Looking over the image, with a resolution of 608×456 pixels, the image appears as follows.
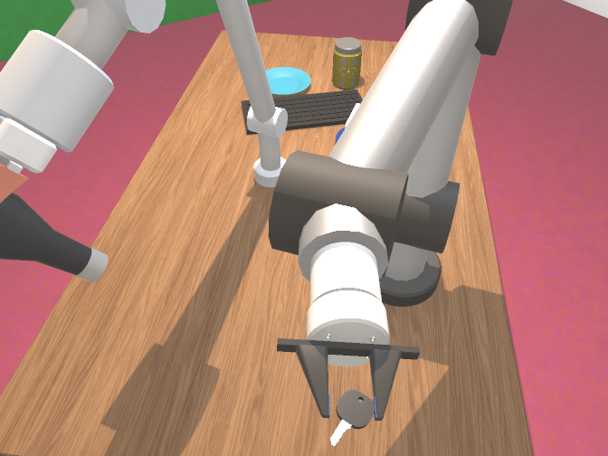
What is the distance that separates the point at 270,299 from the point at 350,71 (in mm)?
685

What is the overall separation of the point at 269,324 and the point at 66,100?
1.509 feet

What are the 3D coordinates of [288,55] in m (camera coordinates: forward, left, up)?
(1.353, 0.046, 0.502)

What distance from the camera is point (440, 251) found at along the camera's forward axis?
66.0cm

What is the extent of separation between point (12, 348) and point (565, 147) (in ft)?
8.039

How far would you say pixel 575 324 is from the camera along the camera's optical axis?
1548 millimetres

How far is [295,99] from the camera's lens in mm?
1161

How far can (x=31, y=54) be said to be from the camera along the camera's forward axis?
371mm

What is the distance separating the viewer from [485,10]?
0.529m

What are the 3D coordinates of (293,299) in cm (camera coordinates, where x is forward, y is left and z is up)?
(77.0, 1.7, -11.8)

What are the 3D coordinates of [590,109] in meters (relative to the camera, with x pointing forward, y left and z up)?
(2.444, -1.539, 0.634)

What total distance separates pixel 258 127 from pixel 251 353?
409 millimetres

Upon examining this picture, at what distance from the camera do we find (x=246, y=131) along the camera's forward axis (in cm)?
107.8

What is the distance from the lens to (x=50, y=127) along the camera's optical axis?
378 millimetres

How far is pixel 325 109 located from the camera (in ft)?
3.722

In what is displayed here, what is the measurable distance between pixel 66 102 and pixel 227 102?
2.720 feet

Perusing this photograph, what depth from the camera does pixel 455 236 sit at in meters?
0.862
